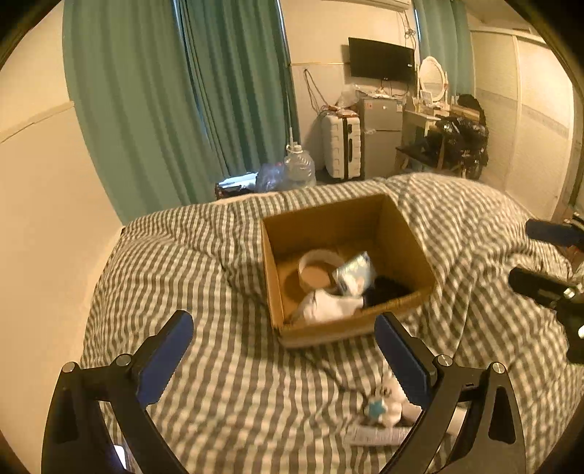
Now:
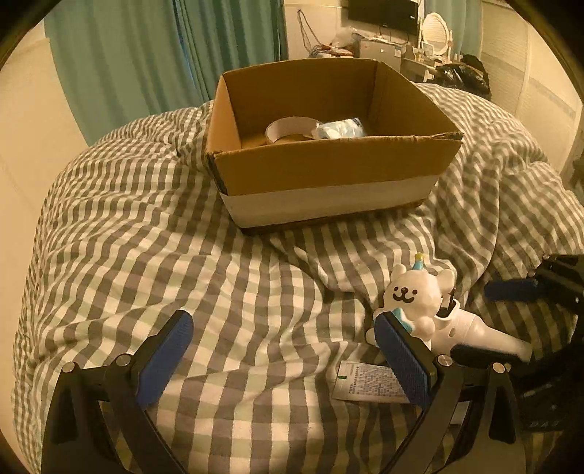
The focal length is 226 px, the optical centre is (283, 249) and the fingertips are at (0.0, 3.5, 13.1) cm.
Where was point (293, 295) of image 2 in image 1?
[321, 391]
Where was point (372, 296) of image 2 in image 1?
[367, 391]
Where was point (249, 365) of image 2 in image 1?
[302, 431]
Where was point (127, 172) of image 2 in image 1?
[191, 296]
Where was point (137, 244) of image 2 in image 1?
[228, 370]
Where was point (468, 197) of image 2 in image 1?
[443, 310]
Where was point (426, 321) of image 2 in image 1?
[394, 406]
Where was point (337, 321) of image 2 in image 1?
[346, 405]
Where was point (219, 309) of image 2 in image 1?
[286, 406]
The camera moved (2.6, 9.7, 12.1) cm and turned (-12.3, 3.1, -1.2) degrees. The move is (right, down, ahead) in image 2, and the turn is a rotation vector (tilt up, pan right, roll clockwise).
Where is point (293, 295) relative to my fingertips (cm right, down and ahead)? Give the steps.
Match in image 1: (321, 391)
Lens distortion: too large to triangulate
Depth by eye ~ 17.3 cm
Right of the camera = (x - centre x) * depth / focal length = (293 - 283) * 17.3 / 226 = 0.8 cm
Down from the camera = (y - centre y) * depth / focal length = (295 - 249) * 17.3 / 226 = 3.5 cm
Offset = (right, down, depth) - fingertips = (0.8, 3.5, 17.3) - (0.0, 3.5, 13.1) = (0.8, 0.0, 4.2) cm
Between the fingers? no
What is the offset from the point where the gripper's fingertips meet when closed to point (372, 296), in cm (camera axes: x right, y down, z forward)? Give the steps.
Match in image 1: (367, 391)
Lens distortion: too large to triangulate
Depth by eye ~ 15.7 cm
Right of the camera ~ 6.7 cm
Down from the camera ~ 3.5 cm
Offset = (right, down, depth) - fingertips = (6.7, 3.5, 15.7) - (0.0, 3.5, 13.1) = (6.7, 0.0, 2.6) cm
Between the fingers? no
